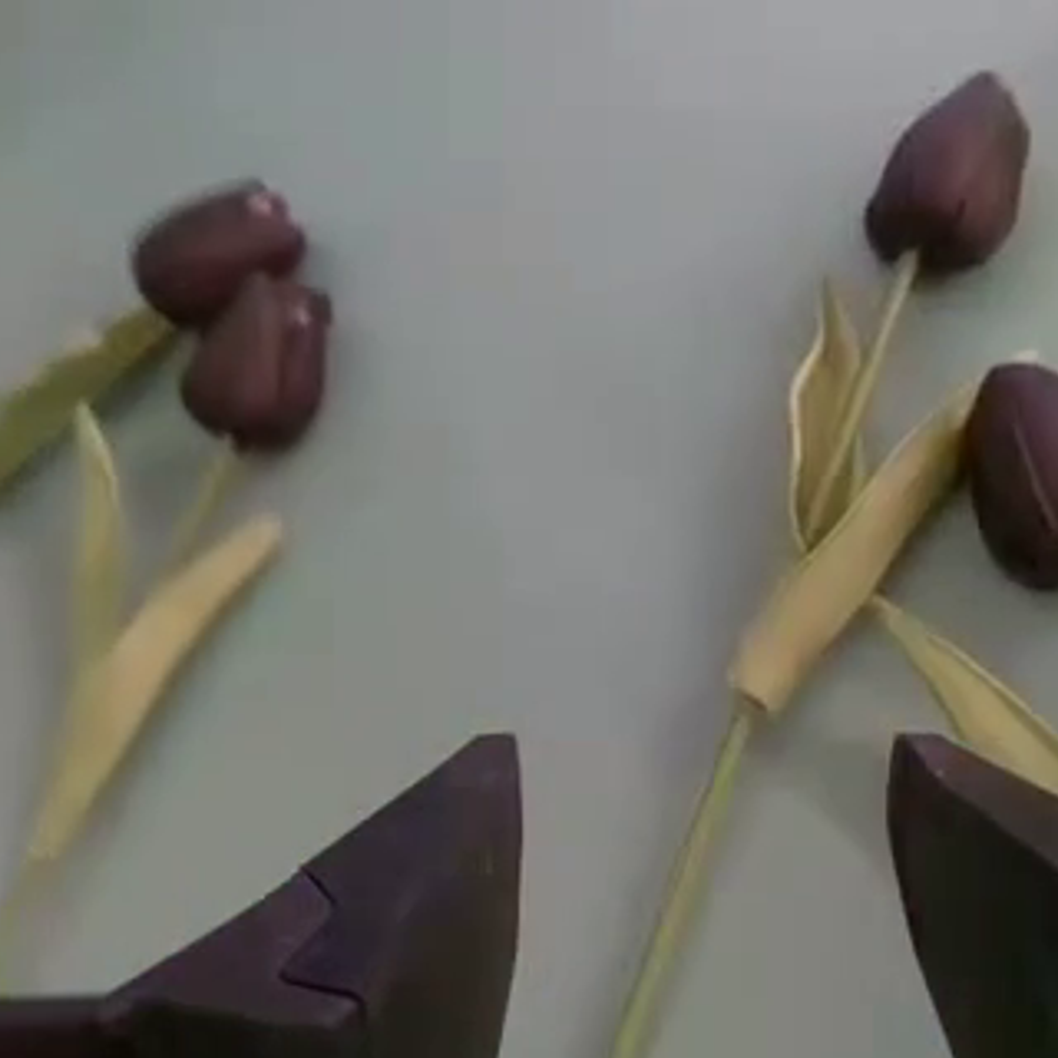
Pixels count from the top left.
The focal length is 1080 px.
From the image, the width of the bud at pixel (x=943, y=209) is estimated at 1.1in.
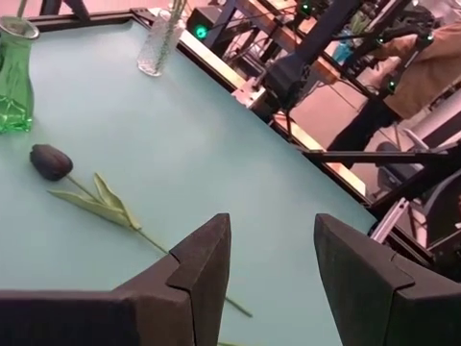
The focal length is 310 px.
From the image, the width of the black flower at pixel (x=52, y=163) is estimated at 1.3in.
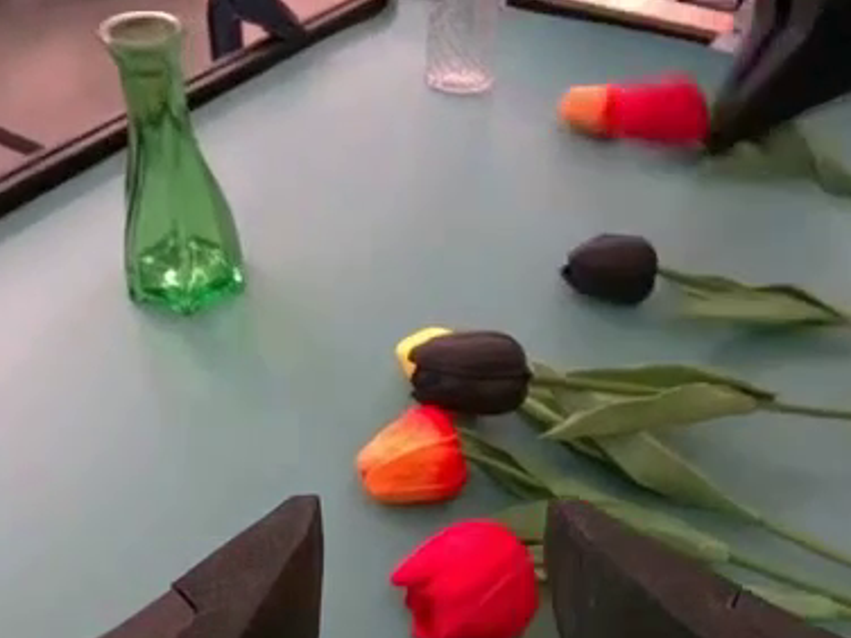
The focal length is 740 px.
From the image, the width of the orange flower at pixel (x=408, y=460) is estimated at 1.6in.
